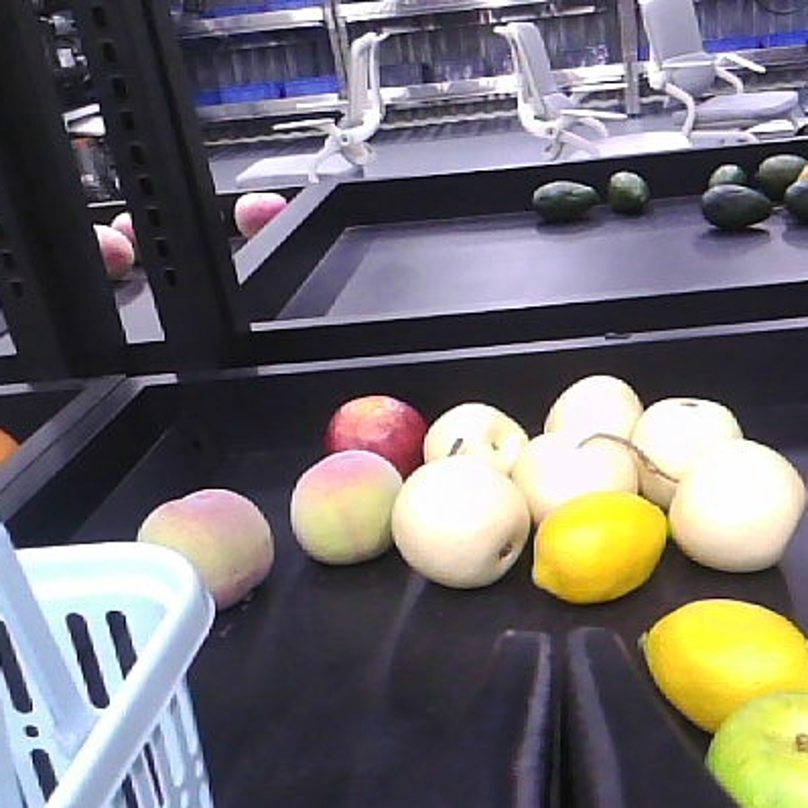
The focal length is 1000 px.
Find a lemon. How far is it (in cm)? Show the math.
Position in the image: (599, 547)
Opposite edges: (534, 547), (662, 547)
Size in pixels = 662 - 534 = 128 px
True size: about 7.8 cm
Depth = focal length * true size / size in pixels = 1000 * 7.8 / 128 = 60.9 cm
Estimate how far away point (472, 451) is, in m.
0.688
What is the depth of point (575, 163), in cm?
157.2
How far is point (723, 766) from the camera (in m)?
0.396
